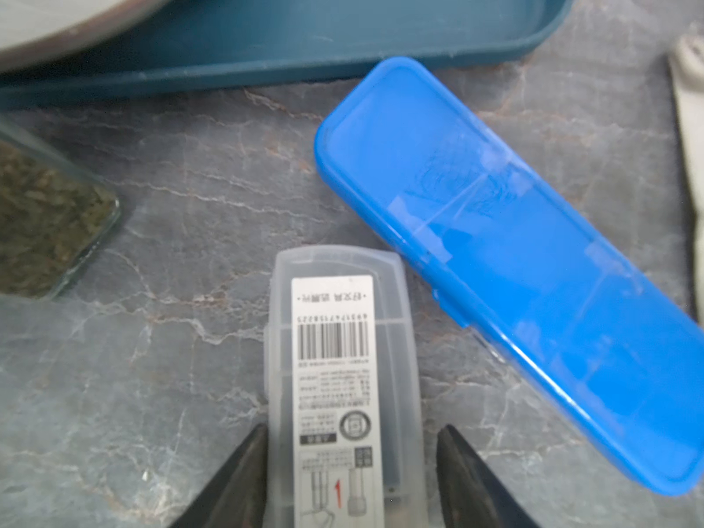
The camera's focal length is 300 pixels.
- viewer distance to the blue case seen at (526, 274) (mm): 94
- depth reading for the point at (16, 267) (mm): 81
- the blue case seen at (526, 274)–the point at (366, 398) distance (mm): 62
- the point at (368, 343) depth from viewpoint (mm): 86
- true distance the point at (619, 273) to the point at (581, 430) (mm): 49
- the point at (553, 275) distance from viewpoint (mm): 95
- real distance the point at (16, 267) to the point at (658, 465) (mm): 195
